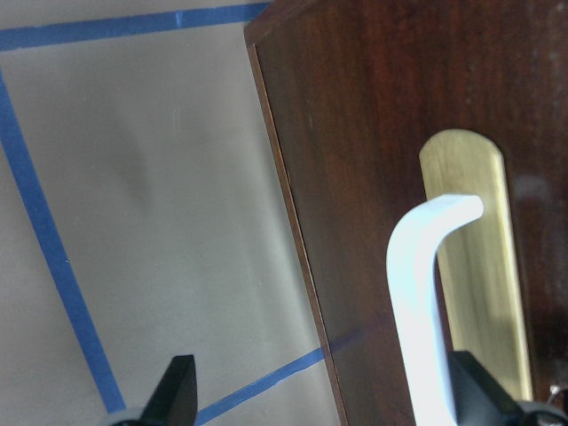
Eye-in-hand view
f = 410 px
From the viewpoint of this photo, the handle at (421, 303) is 130 mm away.
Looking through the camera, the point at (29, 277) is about 217 mm away.
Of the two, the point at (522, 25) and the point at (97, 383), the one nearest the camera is the point at (522, 25).
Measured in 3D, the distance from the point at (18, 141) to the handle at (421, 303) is 206 mm.
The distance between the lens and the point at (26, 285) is 216 mm.
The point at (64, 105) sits 217 mm from the camera.
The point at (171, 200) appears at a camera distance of 247 mm.
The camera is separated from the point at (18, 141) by 209 mm.
